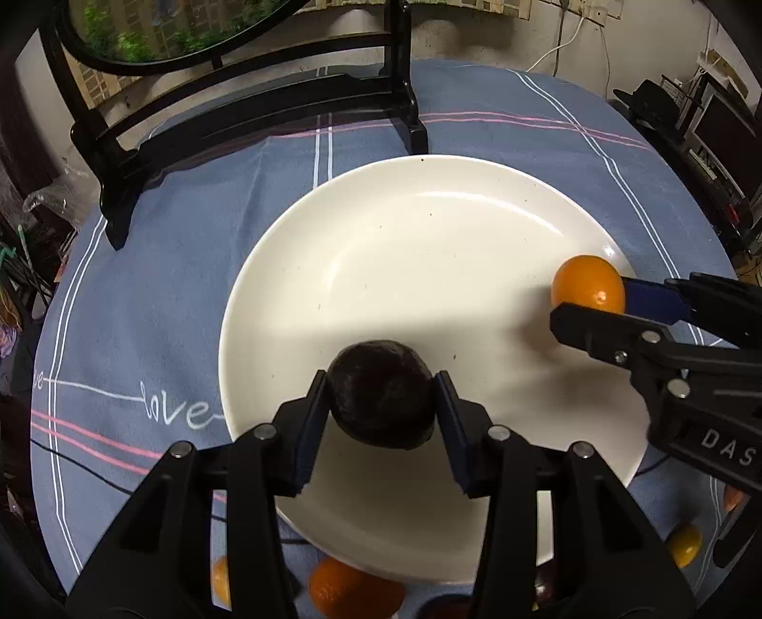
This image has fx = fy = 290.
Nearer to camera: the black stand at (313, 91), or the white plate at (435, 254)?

the white plate

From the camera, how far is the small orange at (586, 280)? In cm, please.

10.1 cm

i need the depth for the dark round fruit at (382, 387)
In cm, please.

10.2 cm

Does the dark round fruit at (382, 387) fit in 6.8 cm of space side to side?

yes

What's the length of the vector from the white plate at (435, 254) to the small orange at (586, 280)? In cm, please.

9.8 cm

